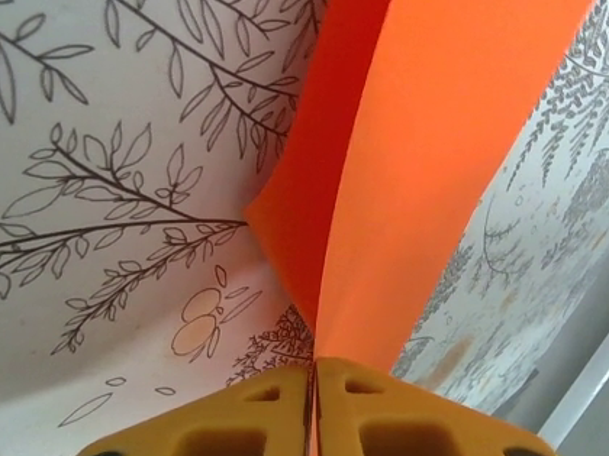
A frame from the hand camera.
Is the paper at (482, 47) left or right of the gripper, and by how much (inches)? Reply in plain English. About 1.4 in to the right, I think.
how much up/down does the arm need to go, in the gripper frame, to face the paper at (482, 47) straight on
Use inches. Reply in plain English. You need 1.8 in up.
